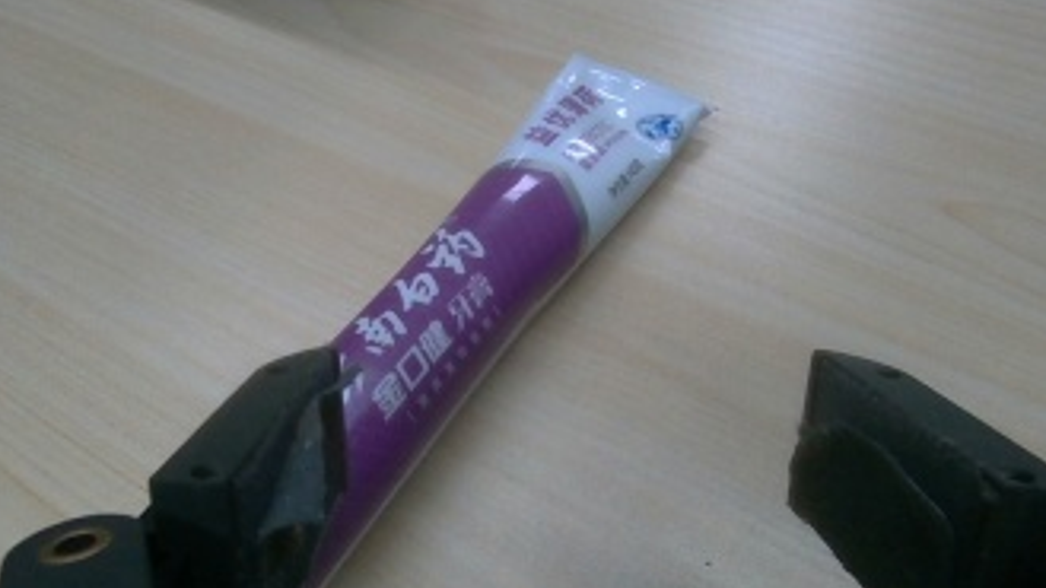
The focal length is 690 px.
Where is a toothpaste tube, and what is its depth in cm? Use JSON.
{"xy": [605, 131], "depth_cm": 18.1}
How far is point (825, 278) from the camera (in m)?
0.18
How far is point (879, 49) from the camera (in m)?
0.23
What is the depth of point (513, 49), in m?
0.23
